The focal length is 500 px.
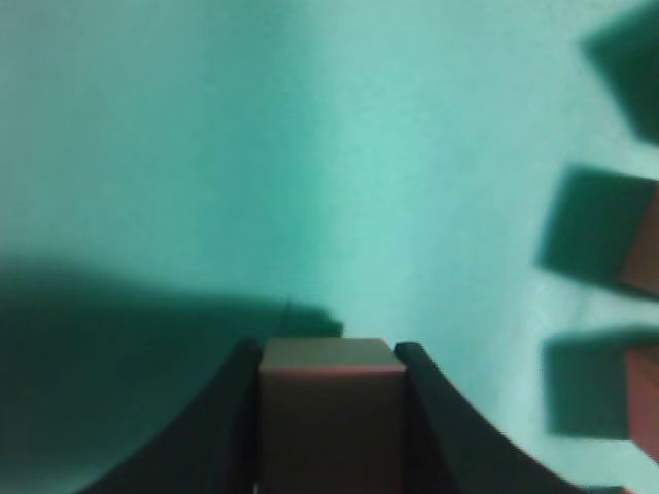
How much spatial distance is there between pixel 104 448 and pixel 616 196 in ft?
0.556

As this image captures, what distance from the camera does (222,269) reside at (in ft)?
0.491

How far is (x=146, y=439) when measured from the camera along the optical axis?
0.152 metres

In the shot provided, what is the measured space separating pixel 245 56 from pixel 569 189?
0.103 meters

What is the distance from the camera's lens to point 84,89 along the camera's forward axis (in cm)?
14.8

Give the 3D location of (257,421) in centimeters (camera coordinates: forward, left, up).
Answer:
(10.2, 1.5, -3.9)

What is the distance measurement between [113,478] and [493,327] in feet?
0.379

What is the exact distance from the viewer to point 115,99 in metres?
0.148

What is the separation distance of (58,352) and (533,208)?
0.481 feet

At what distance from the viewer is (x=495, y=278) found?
0.152m

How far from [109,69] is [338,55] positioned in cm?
6.7

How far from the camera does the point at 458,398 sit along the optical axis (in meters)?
0.091

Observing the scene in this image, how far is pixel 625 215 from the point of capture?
15.0 cm

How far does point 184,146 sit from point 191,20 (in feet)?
0.120

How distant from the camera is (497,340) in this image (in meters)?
0.153

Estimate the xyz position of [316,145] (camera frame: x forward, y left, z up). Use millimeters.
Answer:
(148, 4, 24)

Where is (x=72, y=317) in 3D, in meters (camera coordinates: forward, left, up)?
(0.150, 0.076, -0.026)

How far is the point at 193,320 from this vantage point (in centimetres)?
15.0
